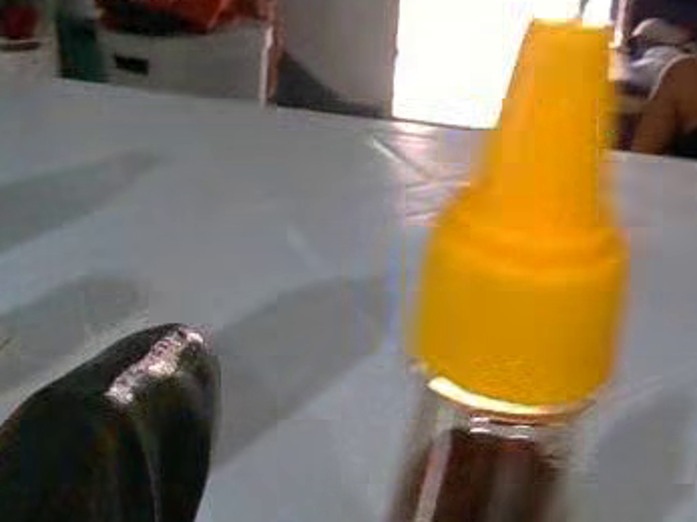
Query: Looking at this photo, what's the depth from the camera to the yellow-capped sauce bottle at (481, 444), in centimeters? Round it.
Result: 11 centimeters
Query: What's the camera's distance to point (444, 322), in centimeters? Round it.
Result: 11 centimeters
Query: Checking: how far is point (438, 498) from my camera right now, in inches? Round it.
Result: 5 inches
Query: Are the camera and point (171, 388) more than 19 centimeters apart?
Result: nope
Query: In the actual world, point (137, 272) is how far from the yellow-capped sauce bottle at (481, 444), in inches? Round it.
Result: 12 inches
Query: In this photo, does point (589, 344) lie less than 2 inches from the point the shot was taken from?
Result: nope
